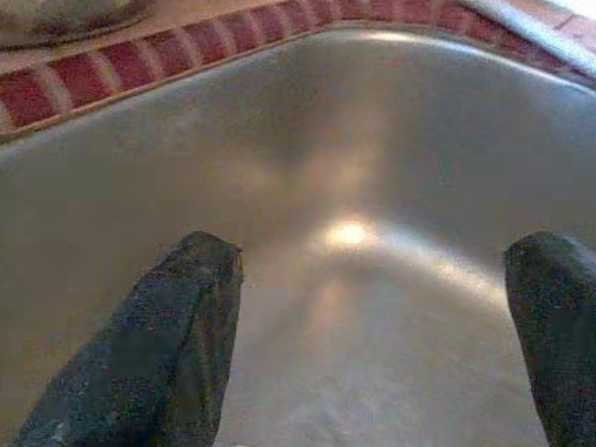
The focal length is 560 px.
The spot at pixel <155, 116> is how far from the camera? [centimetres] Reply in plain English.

The z-distance from the camera to the spot at pixel <155, 116> is 20.0 cm.

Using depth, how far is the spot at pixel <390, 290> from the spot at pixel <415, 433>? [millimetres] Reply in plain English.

distance from the spot at pixel <390, 290> to the spot at pixel <415, 433> is roughly 86 mm

